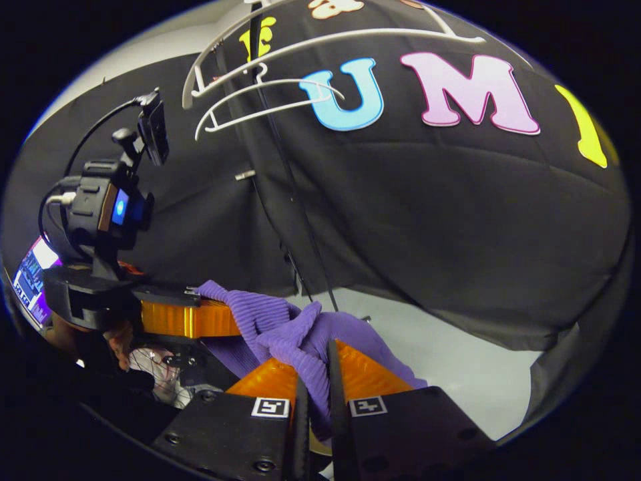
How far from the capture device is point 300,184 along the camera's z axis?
37.27 inches

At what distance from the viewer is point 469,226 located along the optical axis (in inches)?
21.01

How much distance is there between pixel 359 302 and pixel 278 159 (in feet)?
2.911

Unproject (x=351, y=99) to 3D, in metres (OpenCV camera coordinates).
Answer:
(0.101, -0.506, 0.535)

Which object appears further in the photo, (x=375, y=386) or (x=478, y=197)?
(x=478, y=197)

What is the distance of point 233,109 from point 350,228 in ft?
2.812

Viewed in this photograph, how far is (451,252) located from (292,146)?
785mm

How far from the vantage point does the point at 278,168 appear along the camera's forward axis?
96.3 cm

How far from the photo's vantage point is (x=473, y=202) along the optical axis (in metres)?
0.488

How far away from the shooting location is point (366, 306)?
38.91 inches

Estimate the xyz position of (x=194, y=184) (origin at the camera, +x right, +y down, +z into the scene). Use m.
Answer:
(-0.673, -0.349, 0.969)

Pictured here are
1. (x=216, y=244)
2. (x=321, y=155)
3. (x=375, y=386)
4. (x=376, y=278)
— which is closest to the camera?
(x=375, y=386)

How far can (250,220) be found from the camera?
1.129 m

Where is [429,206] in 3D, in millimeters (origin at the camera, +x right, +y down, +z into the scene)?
(341, -121, 599)

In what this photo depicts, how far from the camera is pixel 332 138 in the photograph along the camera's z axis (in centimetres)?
68.9

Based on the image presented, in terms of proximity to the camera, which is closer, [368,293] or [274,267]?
[368,293]

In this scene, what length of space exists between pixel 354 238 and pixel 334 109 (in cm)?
59.0

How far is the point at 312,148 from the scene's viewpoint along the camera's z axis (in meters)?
0.776

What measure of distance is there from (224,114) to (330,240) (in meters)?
0.896

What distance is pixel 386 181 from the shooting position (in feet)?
2.155

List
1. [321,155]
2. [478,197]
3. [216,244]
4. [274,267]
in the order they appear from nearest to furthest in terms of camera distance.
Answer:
[478,197] < [321,155] < [216,244] < [274,267]

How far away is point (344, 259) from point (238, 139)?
0.868m

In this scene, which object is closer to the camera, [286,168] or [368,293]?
[286,168]
